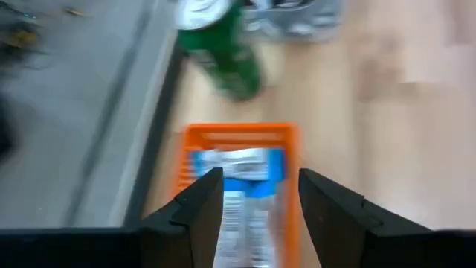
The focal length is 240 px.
sideways move needed to align with the blue-and-white bar located at [239, 182] in mm? Answer in a sentence.
The sideways correction needed to align the end effector with the blue-and-white bar located at [239, 182] is 11 mm left.

In the eye-in-hand camera, how far vertically is the blue-and-white bar located at [239, 182] from the gripper's approach line in mm? Answer in a sentence.
The vertical component of the blue-and-white bar located at [239, 182]'s offset from the gripper axis, in the wrist image, is 66 mm down.

would 80 mm of forward travel leave the gripper short of the blue-and-white bar located at [239, 182]
(yes/no)
Yes.

